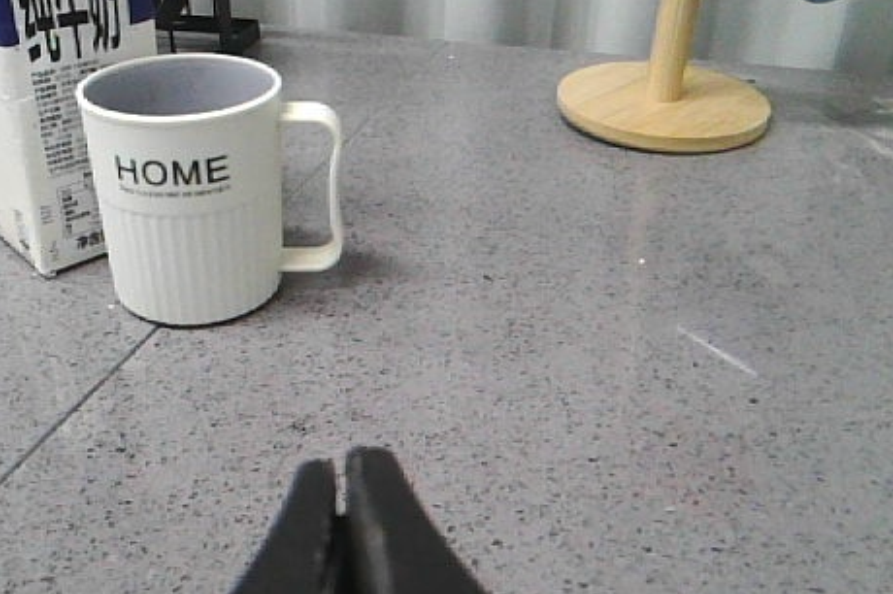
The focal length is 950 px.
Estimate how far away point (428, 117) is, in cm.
62.0
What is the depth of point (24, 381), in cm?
37.8
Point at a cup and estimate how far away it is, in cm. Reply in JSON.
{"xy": [183, 127], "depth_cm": 35.6}
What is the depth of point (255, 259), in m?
0.403
